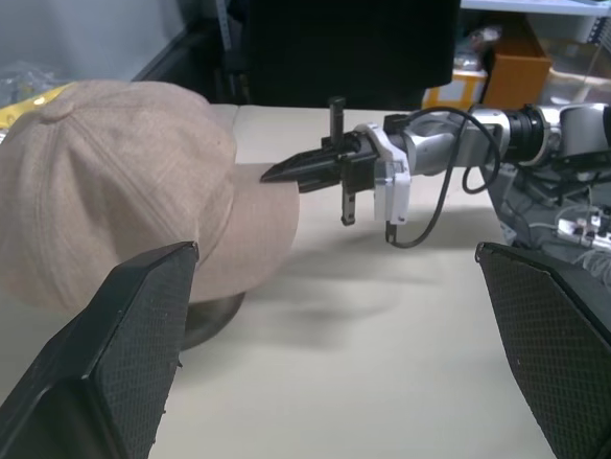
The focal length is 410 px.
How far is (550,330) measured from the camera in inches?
2.96

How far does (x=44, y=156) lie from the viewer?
257 mm

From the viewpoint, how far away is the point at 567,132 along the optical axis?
0.410m

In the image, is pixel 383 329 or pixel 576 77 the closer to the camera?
pixel 383 329

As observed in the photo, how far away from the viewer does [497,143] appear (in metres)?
0.393

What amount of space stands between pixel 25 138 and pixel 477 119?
36.5 cm

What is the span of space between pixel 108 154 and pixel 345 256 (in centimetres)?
28.2

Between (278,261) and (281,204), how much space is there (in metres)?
0.046

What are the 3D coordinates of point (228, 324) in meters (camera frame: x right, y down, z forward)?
(-0.077, 0.094, 0.410)

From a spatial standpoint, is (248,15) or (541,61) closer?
(248,15)

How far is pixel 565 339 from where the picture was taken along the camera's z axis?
2.79 inches

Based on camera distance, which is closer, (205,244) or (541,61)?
(205,244)

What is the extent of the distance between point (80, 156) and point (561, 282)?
265 mm

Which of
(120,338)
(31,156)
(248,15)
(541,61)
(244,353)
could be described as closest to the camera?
(120,338)

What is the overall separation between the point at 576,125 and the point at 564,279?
41.7 cm

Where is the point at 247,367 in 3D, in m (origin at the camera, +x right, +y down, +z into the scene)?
(-0.054, 0.127, 0.380)

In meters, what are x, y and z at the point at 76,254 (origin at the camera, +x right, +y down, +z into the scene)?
(-0.145, 0.016, 0.258)

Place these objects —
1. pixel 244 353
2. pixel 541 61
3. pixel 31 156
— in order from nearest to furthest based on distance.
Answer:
pixel 31 156 < pixel 244 353 < pixel 541 61

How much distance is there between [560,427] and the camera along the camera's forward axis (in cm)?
7.3

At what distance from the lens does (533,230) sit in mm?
1327

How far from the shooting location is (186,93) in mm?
324

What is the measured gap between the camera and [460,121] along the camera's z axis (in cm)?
38.1

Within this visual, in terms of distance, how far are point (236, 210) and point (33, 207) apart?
133 millimetres
